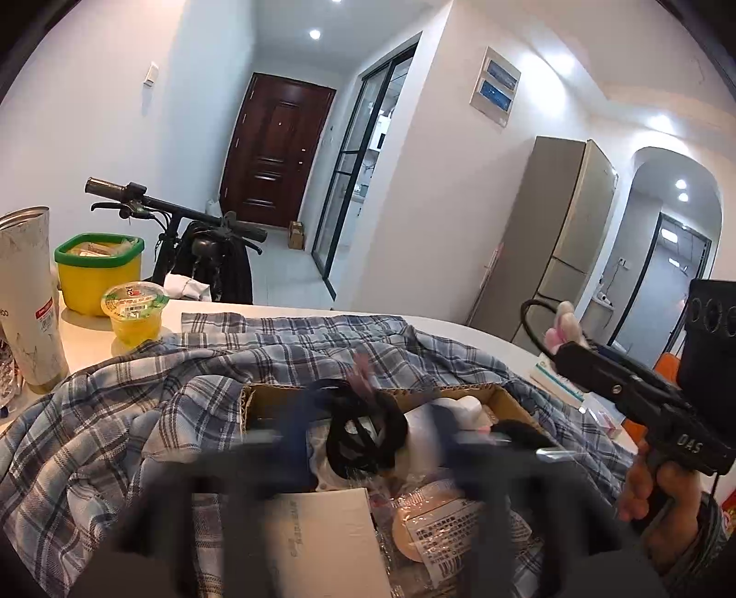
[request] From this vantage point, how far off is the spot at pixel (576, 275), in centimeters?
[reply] 154.7 cm
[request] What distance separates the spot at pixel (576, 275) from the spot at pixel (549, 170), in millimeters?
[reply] 730 mm
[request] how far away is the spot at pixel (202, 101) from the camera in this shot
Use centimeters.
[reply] 128.9 cm
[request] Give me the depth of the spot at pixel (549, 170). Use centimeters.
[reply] 138.4 cm
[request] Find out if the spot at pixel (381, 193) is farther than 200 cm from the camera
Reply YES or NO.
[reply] NO
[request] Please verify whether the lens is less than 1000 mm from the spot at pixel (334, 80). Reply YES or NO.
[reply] NO
